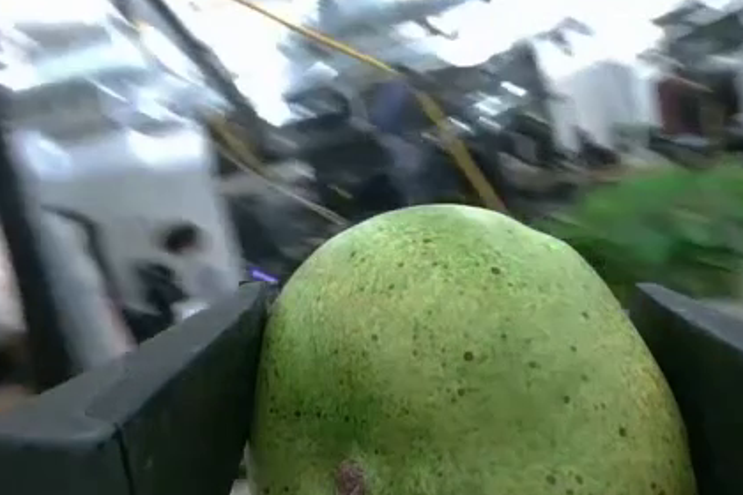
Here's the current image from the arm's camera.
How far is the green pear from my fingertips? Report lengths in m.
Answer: That's about 0.034 m.
